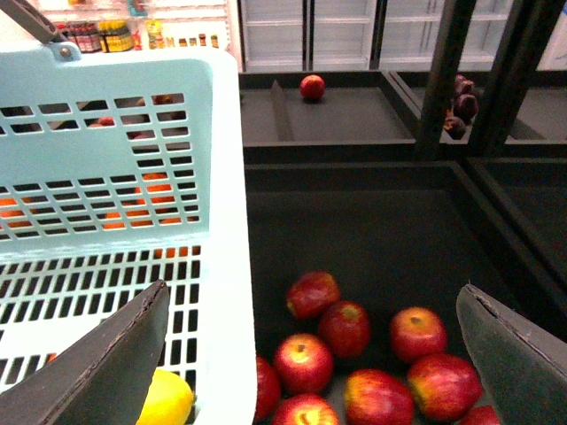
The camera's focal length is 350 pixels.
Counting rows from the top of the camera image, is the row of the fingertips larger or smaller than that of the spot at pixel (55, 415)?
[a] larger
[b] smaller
b

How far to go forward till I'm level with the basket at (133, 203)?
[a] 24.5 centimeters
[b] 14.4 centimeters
a

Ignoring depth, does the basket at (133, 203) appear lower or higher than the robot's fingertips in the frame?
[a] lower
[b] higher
b

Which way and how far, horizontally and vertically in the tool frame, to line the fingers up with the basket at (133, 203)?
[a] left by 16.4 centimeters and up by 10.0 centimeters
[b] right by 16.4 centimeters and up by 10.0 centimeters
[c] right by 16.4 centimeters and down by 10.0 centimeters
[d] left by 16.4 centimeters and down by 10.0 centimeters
d

